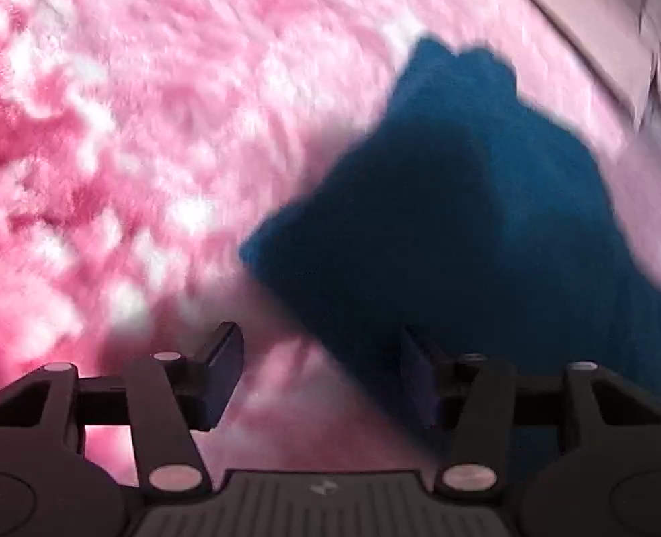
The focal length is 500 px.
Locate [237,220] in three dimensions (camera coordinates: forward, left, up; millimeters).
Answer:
(180, 34, 17)

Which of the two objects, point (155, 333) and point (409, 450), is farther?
point (409, 450)

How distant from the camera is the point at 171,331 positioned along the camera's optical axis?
14.9cm

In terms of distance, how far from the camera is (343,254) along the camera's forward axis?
0.621 ft

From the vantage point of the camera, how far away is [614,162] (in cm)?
56.6

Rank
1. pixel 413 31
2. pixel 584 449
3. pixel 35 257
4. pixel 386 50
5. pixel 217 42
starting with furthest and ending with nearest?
1. pixel 413 31
2. pixel 386 50
3. pixel 217 42
4. pixel 35 257
5. pixel 584 449

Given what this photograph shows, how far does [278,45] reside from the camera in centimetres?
23.3

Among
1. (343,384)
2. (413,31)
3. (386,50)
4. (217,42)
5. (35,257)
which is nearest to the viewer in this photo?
(35,257)

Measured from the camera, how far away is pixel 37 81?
0.144 m

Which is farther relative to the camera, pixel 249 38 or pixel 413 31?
pixel 413 31

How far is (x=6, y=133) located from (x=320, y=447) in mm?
146

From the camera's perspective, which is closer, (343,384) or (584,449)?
(584,449)

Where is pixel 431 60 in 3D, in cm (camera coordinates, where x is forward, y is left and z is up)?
(30.0, -6.5, 13.2)

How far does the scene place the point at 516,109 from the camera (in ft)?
1.021

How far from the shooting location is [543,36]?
577 millimetres

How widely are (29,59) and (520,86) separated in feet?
1.435

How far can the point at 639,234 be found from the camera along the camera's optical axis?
52.9 cm

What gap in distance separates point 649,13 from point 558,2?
17.5cm

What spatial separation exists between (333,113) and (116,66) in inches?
4.28

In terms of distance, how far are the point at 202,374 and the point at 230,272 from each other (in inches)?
2.69

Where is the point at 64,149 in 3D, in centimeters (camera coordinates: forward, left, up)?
(14.4, 8.7, 3.7)

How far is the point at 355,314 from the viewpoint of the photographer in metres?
0.185

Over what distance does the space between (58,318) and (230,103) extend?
4.51 inches
